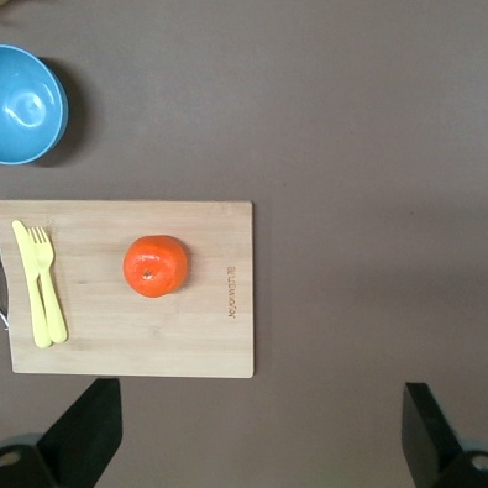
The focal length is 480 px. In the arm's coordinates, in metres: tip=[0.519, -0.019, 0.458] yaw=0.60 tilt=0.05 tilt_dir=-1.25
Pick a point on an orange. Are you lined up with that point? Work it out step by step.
Orange: pixel (156, 266)
Going straight down, the gripper lands at: (290, 226)
Error right in the picture ≈ -0.156 m
Error up in the picture ≈ -0.035 m
Picture right, in the arm's axes = (cos(yaw), sin(yaw)) = (cos(0.60), sin(0.60)) = (0.825, 0.565)
Picture up, in the arm's axes = (-sin(yaw), cos(yaw)) = (-0.565, 0.825)
Move = error right * picture right + error up * picture up = -0.156 * (0.825, 0.565) + (-0.035) * (-0.565, 0.825) = (-0.109, -0.117) m
Target = tip + move = (0.519, -0.019) + (-0.109, -0.117) = (0.410, -0.136) m
Length of the move = sqrt((-0.109)^2 + (-0.117)^2) = 0.160 m
Lined up (within 0.02 m)? 0.160 >= 0.02, so no
